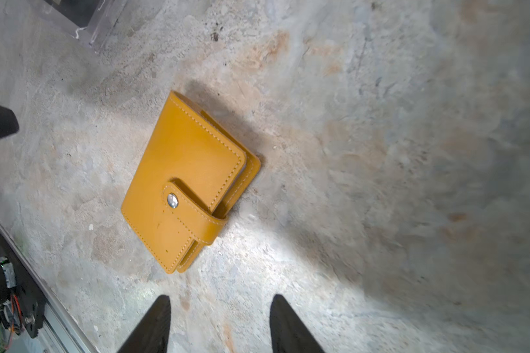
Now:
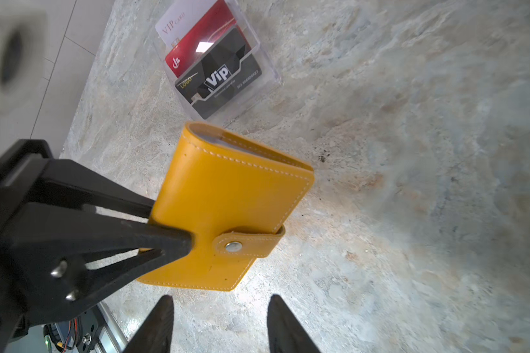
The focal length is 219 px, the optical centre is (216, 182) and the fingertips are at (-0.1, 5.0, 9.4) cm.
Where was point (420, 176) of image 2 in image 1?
[332, 17]
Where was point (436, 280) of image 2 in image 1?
[357, 162]
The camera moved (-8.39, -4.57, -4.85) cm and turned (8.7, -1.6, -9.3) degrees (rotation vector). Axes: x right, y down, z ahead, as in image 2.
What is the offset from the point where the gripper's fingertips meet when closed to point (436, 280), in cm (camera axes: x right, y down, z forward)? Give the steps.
Match in image 1: (357, 162)
Lens distortion: small
Without the rotation = (357, 162) rotated by (-8.7, 1.6, 9.3) degrees = (365, 219)
Shift in x = 365 - 436 = -71 px
Pixels from centre = 365 - 216 = 149 px
Depth = (focal length * move right - pixels from centre * move ahead) / shift = (219 * (-8.39) - 149 * (-4.85)) / (-71) = (-1837.41 - (-722.65)) / (-71) = -1114.76 / (-71) = 15.7 cm
Right of the camera ~ 15.8 cm
Down from the camera ~ 6.6 cm
From the fingertips = (right, down, depth) - fingertips = (15.8, 6.6, 15.7) - (-0.1, 5.0, 9.4) = (15.9, 1.6, 6.3) cm
Between the fingers? no
